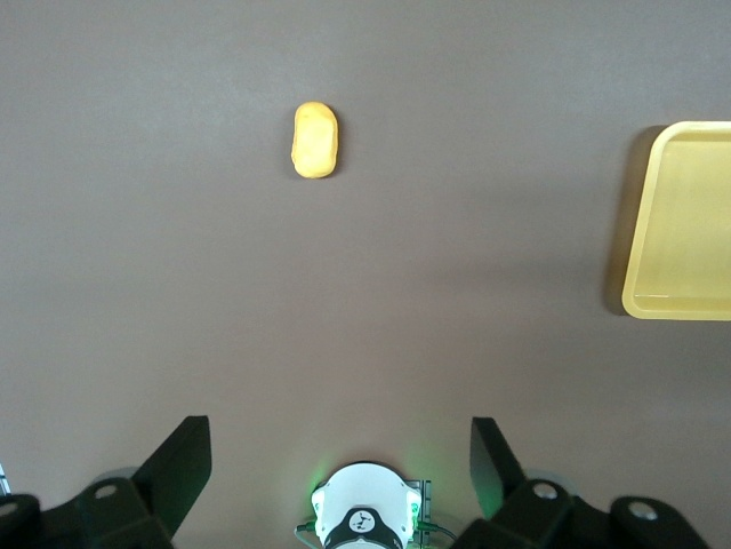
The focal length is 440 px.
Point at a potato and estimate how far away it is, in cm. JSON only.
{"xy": [314, 141], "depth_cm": 53.6}
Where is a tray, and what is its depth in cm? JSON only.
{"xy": [687, 217], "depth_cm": 58.8}
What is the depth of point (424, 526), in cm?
72.6
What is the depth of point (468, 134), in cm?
57.5
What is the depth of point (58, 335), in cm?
69.4
